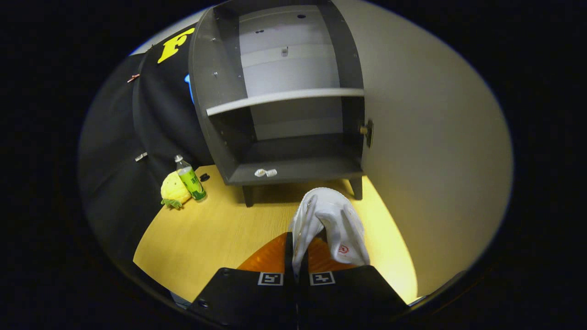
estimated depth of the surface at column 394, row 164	18.9 centimetres.
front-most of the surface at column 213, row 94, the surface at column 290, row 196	The surface at column 213, row 94.
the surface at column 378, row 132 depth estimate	22.3 centimetres.
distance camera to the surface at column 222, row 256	26.6 centimetres.
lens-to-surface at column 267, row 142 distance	55.1 centimetres.
